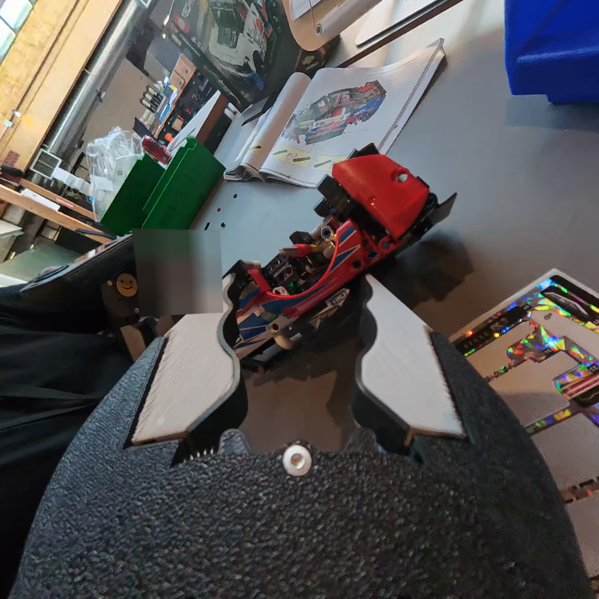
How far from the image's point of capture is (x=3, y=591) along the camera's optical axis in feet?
0.656

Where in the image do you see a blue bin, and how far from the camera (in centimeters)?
(551, 48), 14.6 centimeters

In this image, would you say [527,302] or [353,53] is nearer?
[527,302]

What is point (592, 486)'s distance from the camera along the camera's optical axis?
11.0 cm

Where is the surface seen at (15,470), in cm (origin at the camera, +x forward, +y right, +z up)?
(22.9, -26.0, -15.6)

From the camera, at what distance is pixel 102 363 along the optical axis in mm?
328

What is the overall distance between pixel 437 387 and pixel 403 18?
0.539 metres

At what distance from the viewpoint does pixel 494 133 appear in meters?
0.206

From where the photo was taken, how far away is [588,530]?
0.349 ft

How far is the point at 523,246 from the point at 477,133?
0.122 metres

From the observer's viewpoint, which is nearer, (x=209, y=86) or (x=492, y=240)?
(x=492, y=240)

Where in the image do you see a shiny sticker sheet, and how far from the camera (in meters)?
(534, 350), 0.139 meters

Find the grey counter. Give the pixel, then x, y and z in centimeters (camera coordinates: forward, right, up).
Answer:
[486,194], at (19.2, 14.2, 8.0)

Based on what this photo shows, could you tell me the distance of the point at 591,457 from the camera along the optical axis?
11.3cm

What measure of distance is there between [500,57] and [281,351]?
1.146ft

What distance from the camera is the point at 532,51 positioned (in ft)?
0.503

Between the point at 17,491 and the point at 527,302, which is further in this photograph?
the point at 17,491

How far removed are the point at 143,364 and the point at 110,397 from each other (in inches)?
0.45

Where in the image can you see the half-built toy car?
[327,259]

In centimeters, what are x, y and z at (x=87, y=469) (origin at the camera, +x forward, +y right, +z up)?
(5.3, -4.5, -3.6)

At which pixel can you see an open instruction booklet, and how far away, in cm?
[324, 129], 38.5 cm

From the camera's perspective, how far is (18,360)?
27.7 cm
